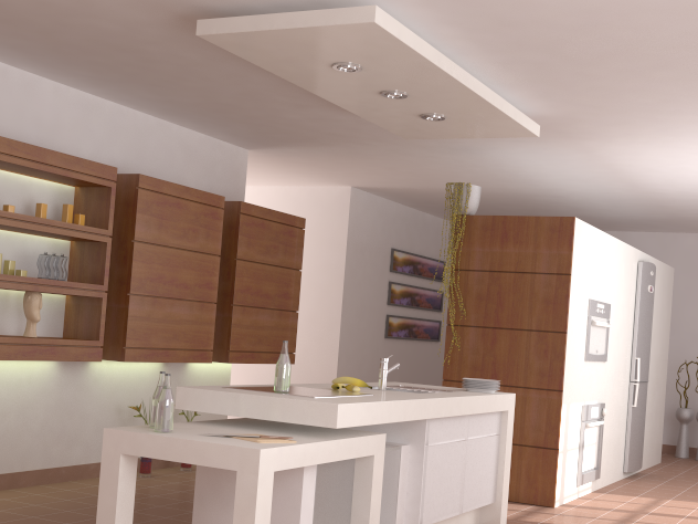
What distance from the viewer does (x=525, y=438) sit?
6.66m

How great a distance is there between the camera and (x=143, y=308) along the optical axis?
21.2 ft

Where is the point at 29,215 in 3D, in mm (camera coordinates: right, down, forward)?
(-1891, -273, 6033)

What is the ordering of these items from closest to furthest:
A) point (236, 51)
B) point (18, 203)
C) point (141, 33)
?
1. point (236, 51)
2. point (141, 33)
3. point (18, 203)

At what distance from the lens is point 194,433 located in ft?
12.9

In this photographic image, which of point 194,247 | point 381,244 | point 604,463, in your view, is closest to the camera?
point 194,247

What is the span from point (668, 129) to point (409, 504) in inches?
114

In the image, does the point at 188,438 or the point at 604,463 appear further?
the point at 604,463

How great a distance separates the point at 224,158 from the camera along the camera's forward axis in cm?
779

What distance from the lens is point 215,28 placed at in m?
4.45

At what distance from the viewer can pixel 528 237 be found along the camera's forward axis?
6801 mm

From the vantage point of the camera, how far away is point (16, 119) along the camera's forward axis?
6.03 m

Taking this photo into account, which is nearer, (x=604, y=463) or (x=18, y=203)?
(x=18, y=203)

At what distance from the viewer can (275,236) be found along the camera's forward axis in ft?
25.5

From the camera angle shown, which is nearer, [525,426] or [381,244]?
[525,426]

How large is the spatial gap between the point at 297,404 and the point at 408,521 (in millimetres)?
1174

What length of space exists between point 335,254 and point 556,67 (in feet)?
15.9

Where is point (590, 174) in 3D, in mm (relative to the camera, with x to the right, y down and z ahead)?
(1928, -704, 7749)

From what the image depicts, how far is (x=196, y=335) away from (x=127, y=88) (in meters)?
1.74

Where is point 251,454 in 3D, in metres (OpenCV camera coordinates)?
(-0.35, 0.70, 3.57)

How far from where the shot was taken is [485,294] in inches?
272

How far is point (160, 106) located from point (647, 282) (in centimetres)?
443

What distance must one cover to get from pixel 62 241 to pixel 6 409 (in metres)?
1.07
